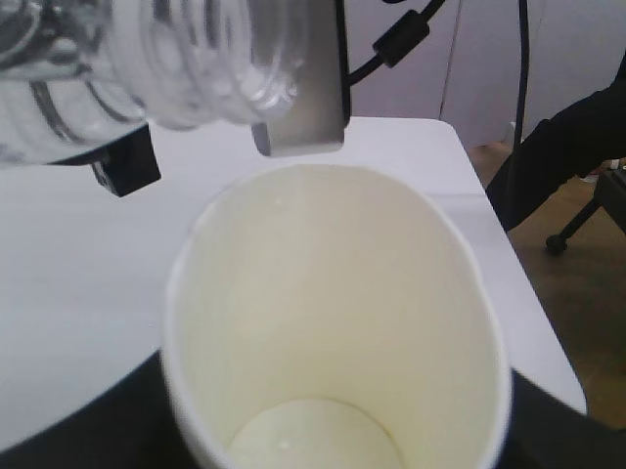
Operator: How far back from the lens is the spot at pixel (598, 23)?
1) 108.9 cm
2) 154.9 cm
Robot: 2
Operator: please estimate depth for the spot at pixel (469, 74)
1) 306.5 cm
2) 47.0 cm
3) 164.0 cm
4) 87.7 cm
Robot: 3
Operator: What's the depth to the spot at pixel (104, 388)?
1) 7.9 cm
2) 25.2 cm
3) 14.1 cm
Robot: 2
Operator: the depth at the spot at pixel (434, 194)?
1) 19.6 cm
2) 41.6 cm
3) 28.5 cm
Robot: 2
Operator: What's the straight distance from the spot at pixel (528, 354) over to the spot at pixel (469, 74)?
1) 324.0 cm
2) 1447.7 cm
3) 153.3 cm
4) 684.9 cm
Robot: 3
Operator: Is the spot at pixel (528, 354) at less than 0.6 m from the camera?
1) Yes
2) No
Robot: 1
